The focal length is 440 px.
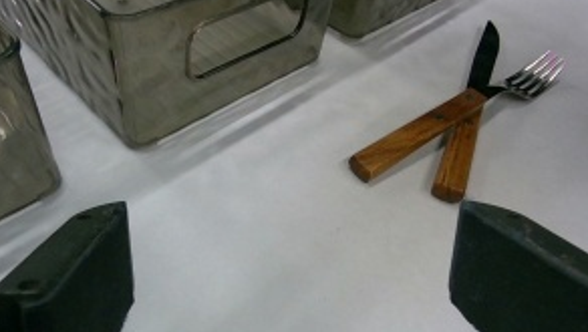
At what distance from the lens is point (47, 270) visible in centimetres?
6.3

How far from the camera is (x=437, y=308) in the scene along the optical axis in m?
0.193

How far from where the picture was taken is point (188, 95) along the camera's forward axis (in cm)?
22.4

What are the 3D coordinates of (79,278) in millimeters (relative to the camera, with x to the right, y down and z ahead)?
(-34, 18, 66)

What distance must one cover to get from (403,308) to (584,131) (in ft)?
0.655

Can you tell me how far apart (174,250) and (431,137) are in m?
0.155

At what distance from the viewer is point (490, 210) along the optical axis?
92mm

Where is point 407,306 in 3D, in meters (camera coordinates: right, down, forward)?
(0.049, 0.062, 0.192)

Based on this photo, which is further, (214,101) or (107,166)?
(214,101)

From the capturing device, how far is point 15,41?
149 millimetres

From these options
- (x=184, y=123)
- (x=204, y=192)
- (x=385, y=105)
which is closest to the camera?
(x=204, y=192)

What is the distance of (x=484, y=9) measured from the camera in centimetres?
40.4

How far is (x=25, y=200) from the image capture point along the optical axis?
0.612 ft

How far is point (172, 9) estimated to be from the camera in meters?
0.182

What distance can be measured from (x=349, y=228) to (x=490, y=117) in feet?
0.467

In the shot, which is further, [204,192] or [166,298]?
[204,192]

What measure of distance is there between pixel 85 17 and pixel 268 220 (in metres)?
0.122

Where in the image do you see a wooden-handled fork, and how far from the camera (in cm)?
(427, 131), 25.2 cm
